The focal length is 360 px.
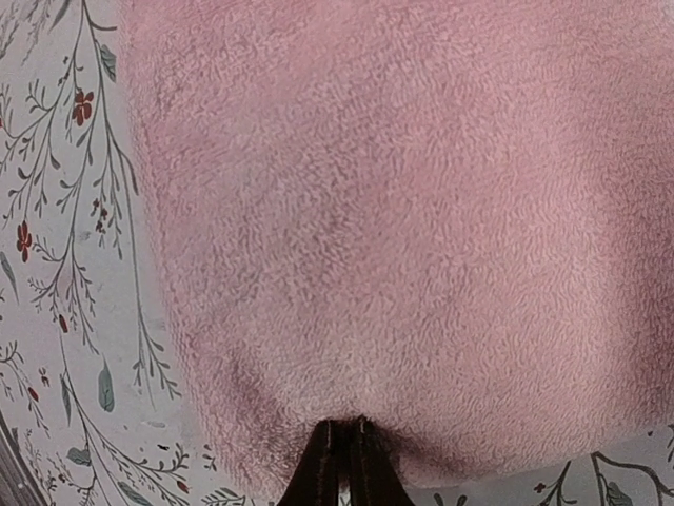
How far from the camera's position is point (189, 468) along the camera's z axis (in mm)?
114

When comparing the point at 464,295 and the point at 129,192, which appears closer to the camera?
the point at 464,295

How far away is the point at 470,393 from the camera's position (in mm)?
80

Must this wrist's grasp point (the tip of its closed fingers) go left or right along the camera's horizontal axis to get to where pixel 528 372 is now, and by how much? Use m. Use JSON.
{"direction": "right", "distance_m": 0.045}

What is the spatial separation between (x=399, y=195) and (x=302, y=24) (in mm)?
52

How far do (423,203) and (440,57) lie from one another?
35 mm

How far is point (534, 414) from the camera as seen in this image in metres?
0.08

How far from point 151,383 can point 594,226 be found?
147 mm

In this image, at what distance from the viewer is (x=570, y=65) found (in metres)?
0.07

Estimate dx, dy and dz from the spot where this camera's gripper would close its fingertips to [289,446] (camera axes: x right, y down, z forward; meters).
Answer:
(-0.016, 0.007, 0.004)

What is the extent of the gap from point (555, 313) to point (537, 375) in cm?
1.6

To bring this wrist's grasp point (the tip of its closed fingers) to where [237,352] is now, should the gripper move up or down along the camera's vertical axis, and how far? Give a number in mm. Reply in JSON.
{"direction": "up", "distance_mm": 24}

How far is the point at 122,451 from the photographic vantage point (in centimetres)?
12.3

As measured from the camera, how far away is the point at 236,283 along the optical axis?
0.09m

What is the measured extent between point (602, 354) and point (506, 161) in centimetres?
5.5

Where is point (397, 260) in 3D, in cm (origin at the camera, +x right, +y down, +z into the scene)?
(1.4, 0.2, 8.2)

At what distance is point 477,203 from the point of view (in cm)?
7.5

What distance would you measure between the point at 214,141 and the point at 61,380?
140 mm

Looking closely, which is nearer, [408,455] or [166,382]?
[408,455]

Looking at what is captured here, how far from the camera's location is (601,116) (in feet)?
0.22

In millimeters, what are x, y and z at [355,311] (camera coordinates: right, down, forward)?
(4, 15, 86)

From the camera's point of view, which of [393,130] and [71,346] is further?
[71,346]

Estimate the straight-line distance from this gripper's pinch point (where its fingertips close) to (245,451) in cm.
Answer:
3.7

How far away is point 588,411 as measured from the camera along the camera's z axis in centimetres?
7.3

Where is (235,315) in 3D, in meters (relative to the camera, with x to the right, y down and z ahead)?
(-0.028, 0.018, 0.095)
